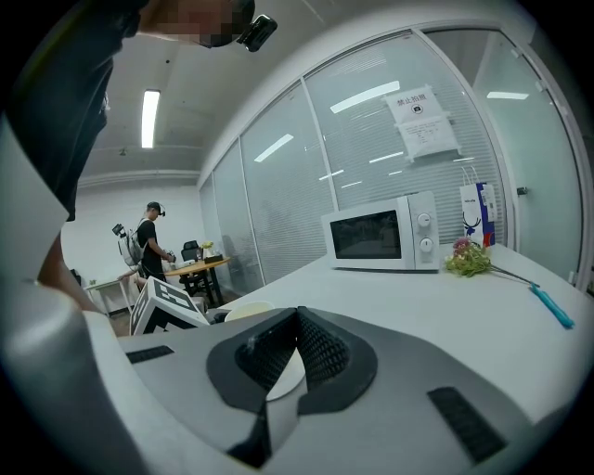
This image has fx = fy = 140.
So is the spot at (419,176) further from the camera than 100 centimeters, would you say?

no

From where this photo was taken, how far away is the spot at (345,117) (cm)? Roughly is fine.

76 centimeters

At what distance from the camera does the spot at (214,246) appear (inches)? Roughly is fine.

105 inches

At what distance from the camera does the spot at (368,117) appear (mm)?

672 millimeters

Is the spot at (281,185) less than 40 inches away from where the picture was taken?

no

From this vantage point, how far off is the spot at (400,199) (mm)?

363 millimeters

